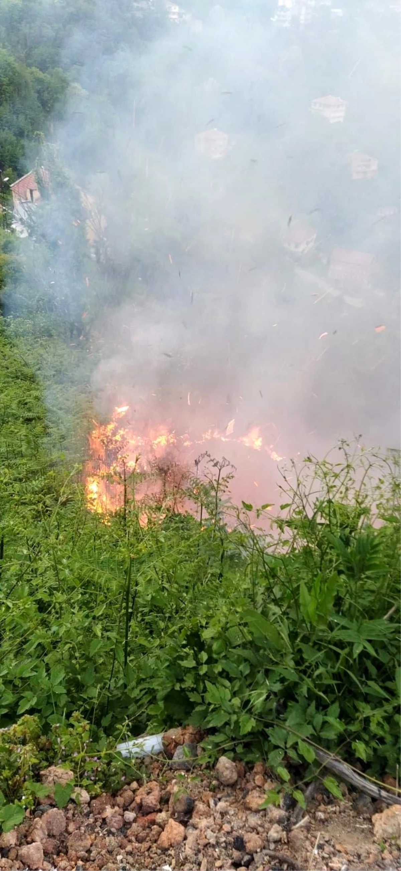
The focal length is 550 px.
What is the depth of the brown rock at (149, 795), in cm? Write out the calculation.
Endpoints: (147, 782), (147, 814)
True size ≈ 7.7 cm
Apparent size = 814 - 782 = 32 px
Distance from the camera = focal length * true size / apparent size = 550 * 7.7 / 32 = 132.3 cm
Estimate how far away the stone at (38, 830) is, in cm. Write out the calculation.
Endpoints: (38, 817), (38, 842)
True size ≈ 5.6 cm
Apparent size = 842 - 817 = 25 px
Distance from the camera = focal length * true size / apparent size = 550 * 5.6 / 25 = 123.2 cm
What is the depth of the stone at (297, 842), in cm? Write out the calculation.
Endpoints: (297, 828), (297, 854)
True size ≈ 5.5 cm
Apparent size = 854 - 828 = 26 px
Distance from the camera = focal length * true size / apparent size = 550 * 5.5 / 26 = 116.3 cm
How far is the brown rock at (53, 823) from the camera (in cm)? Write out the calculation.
Endpoints: (55, 808), (55, 838)
True size ≈ 6.8 cm
Apparent size = 838 - 808 = 30 px
Distance from the camera = focal length * true size / apparent size = 550 * 6.8 / 30 = 124.7 cm
